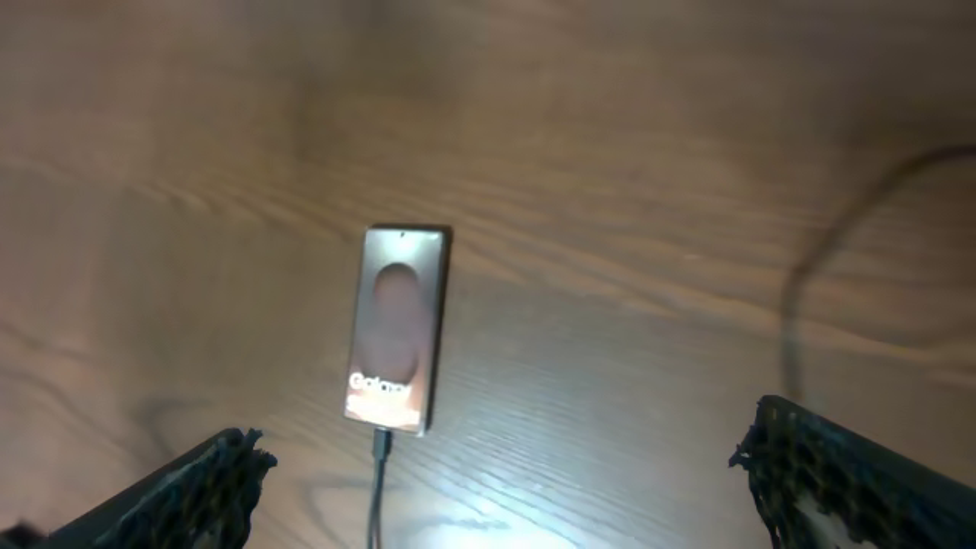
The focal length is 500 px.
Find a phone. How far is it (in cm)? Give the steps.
Pixel: (404, 249)
Opposite edges: (385, 427), (409, 226)
Size in pixels = sqrt((409 - 385)^2 + (427 - 226)^2) = 202 px
Physical size ≈ 16.4 cm
Depth = focal length * physical size / size in pixels = 500 * 16.4 / 202 = 40.6 cm
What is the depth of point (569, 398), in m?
0.36
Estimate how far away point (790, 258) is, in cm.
32.8
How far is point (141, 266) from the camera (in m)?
0.52
